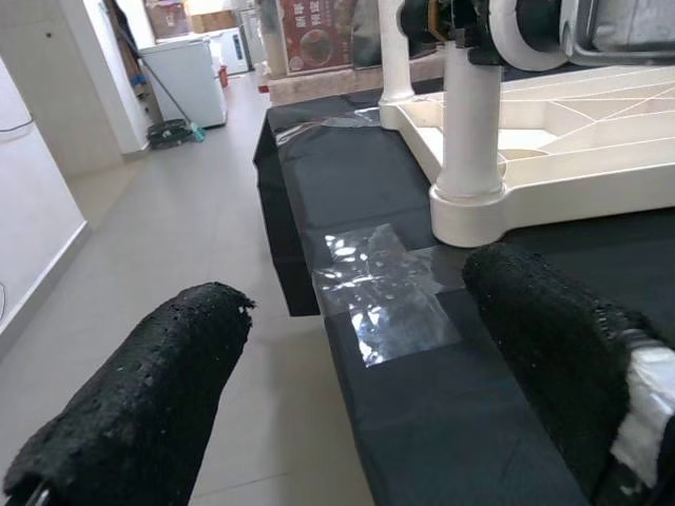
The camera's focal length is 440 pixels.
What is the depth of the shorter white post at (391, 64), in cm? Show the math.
Actual size ≈ 3.3 cm
Edges: (381, 64), (408, 64)
Size in the image = 408 - 381 = 27 px
Depth = focal length × actual size / size in the image = 440 × 3.3 / 27 = 53.8 cm
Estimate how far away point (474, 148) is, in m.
0.292
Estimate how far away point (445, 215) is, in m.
0.316
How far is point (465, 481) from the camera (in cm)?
16.9
